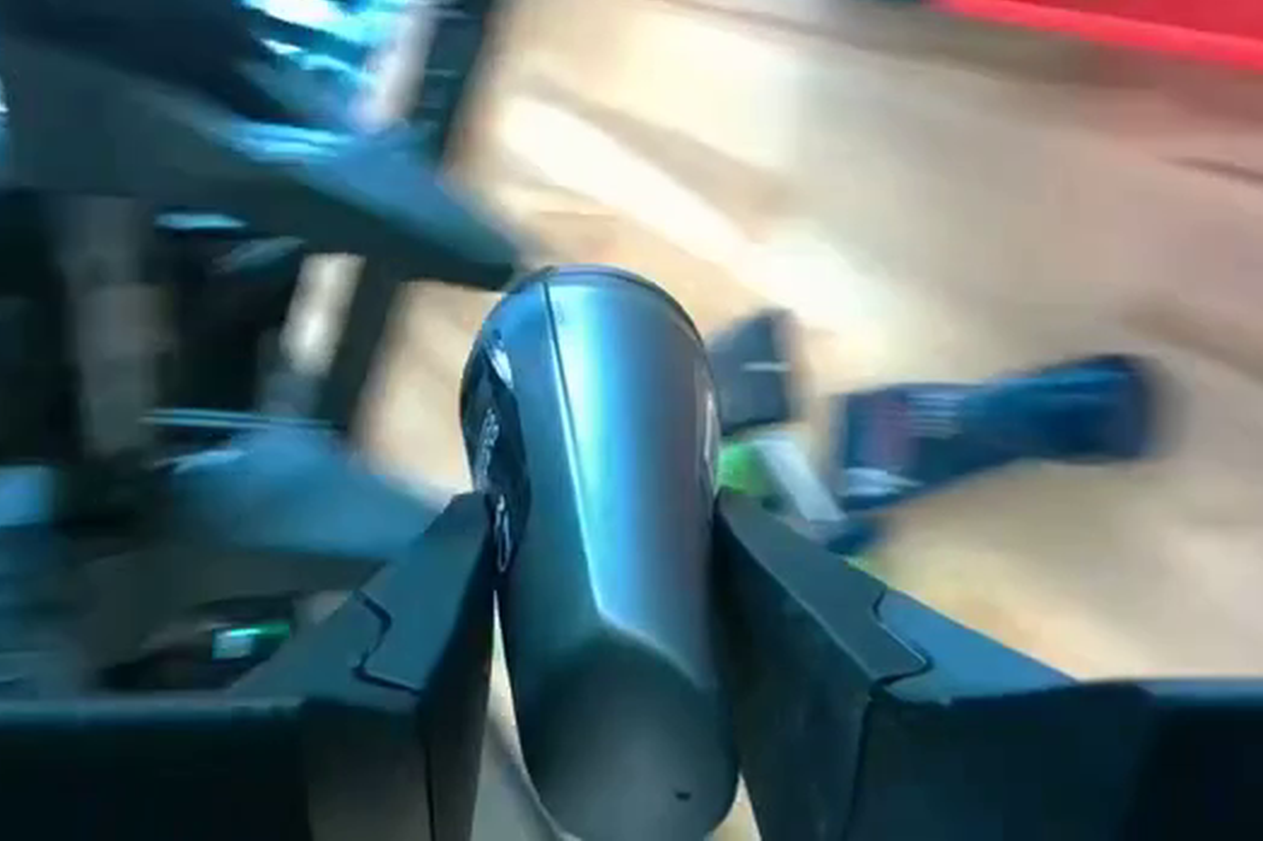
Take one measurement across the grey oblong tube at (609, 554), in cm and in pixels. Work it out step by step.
Real size ~ 2.2 cm
Endpoints: (513, 563), (710, 546)
Apparent size = sqrt((710 - 513)**2 + (563 - 546)**2) = 198 px
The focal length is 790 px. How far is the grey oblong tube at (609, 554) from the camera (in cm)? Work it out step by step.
Distance = focal length * real size / apparent size = 790 * 2.2 / 198 = 8.8 cm
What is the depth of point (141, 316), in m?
0.137
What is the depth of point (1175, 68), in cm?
21.6
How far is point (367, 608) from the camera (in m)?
0.072
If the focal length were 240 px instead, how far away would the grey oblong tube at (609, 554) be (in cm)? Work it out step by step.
Distance = focal length * real size / apparent size = 240 * 2.2 / 198 = 2.7 cm
